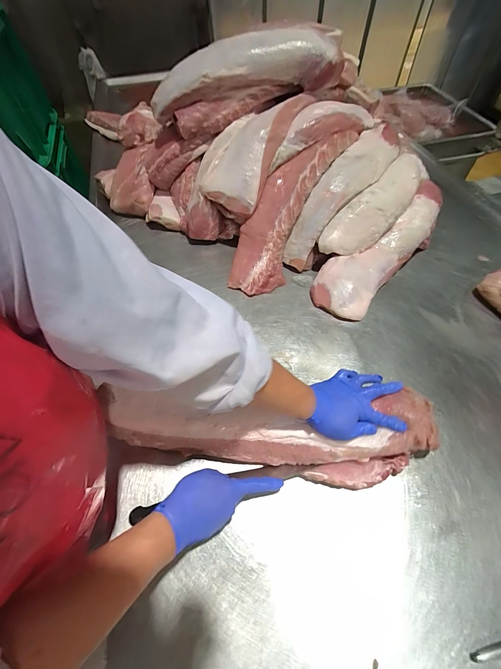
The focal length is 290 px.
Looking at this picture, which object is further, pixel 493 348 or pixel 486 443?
pixel 493 348

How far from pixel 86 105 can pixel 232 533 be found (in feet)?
7.70

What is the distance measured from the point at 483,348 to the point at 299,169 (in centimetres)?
57.5

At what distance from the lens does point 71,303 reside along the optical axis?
0.23m

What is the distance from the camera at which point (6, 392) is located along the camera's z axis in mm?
217

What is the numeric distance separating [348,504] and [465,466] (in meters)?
0.21

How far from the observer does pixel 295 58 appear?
2.292 feet

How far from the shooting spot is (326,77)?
2.385 ft

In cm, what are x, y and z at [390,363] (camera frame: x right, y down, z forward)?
(28.7, 5.9, 60.4)

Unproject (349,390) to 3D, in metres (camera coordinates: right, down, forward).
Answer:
(0.164, 0.093, 0.487)

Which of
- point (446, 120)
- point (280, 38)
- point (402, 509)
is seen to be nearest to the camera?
point (402, 509)

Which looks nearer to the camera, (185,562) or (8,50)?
(185,562)

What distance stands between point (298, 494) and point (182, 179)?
797mm

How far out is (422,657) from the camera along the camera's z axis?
368 millimetres

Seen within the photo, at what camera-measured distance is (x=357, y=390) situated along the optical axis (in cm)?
48.9

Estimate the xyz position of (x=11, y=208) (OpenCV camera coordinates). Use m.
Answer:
(-0.155, -0.082, 0.192)

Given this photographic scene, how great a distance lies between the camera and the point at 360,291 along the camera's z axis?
67.4cm

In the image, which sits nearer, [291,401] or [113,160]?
[291,401]

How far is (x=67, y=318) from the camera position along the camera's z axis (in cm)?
23.3

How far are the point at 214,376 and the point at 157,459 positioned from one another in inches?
10.39

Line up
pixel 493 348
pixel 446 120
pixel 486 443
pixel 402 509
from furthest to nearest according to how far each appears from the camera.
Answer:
pixel 446 120, pixel 493 348, pixel 486 443, pixel 402 509

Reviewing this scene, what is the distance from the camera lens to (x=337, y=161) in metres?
0.70

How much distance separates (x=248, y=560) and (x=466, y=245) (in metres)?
0.91
